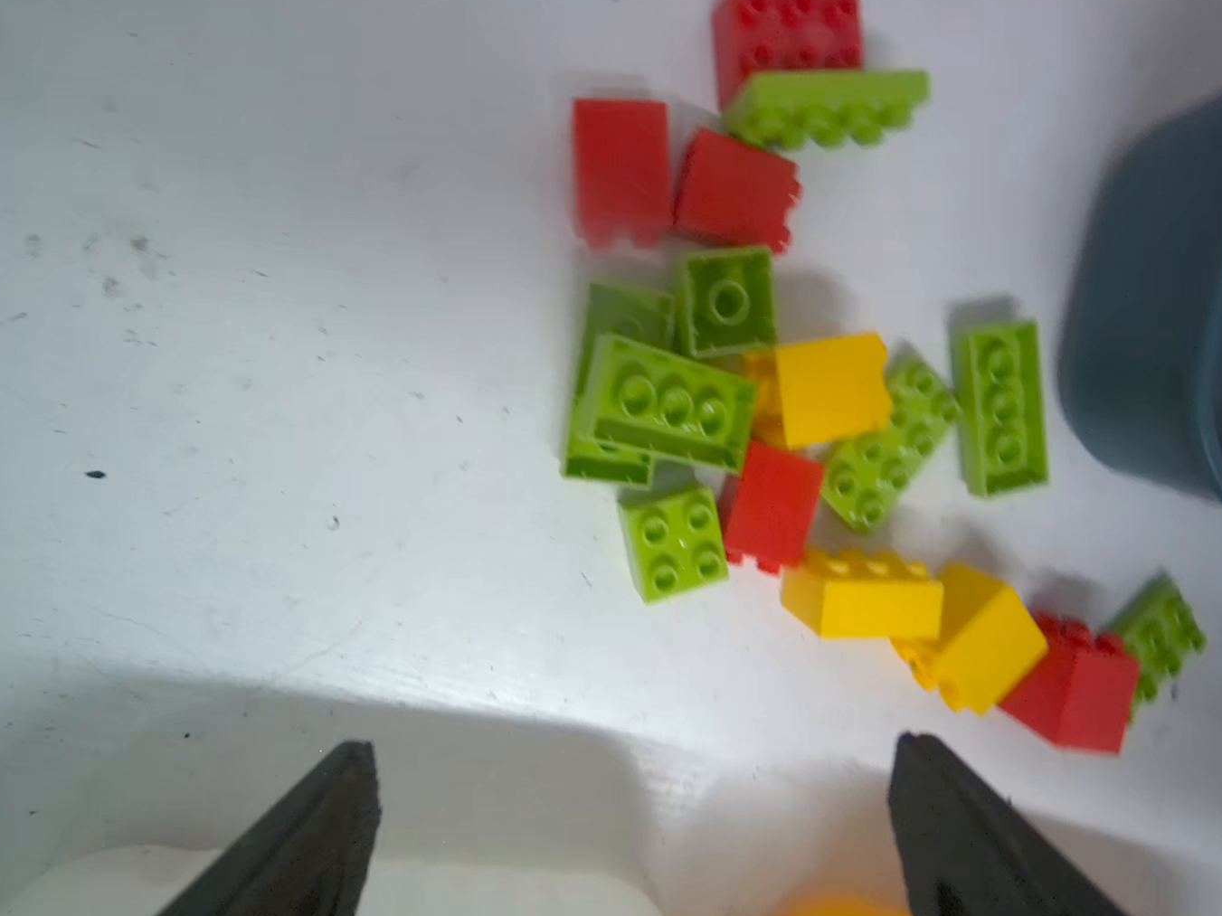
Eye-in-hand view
Query: Next: overall length of the yellow lego at pixel 853,595.
Result: around 5.6 centimetres
